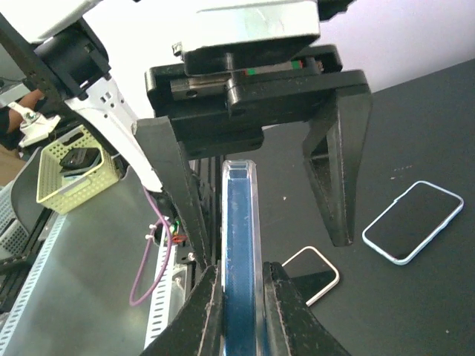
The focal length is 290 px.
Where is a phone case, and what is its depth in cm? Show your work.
Location: (399, 262)
Edges: (394, 201), (432, 239)
Apparent size = √((432 - 394)² + (239 - 201)²) = 54 px
Physical size ≈ 8.2 cm
Depth = focal length × physical size / apparent size = 290 × 8.2 / 54 = 44.0 cm
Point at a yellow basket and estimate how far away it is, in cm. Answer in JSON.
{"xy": [60, 194], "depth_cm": 79.3}
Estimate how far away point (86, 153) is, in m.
0.92
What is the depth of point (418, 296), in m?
0.39
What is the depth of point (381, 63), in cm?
71.0
